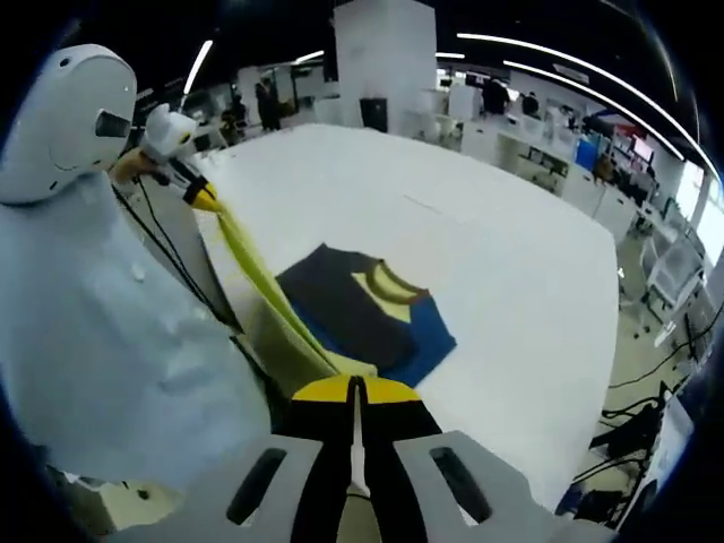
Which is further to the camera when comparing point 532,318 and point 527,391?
point 532,318

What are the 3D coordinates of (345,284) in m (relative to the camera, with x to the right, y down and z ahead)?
(-0.025, 0.024, 0.465)

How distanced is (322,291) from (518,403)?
40.3 centimetres

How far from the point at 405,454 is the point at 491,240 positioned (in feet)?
1.993

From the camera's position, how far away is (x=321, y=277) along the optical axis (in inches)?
18.89

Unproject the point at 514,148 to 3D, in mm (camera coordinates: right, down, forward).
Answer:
(1881, -1493, 2162)

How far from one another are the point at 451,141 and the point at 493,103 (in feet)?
5.955

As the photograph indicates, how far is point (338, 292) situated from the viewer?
452 millimetres

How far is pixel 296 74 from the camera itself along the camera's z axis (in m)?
4.092

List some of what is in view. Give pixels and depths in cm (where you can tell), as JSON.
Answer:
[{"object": "stretched fabric", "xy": [102, 339]}, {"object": "yellow fabric", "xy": [267, 287]}, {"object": "table", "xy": [509, 283], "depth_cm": 44.2}]

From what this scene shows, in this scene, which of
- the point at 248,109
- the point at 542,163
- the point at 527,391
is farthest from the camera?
the point at 248,109

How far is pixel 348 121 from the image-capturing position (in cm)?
207.8

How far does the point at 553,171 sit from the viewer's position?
2808mm

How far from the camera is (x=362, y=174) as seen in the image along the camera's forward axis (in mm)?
854

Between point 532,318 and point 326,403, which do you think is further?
point 532,318

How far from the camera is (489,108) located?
2.949 m

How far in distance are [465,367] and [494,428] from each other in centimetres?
11.3

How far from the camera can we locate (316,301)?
440 millimetres
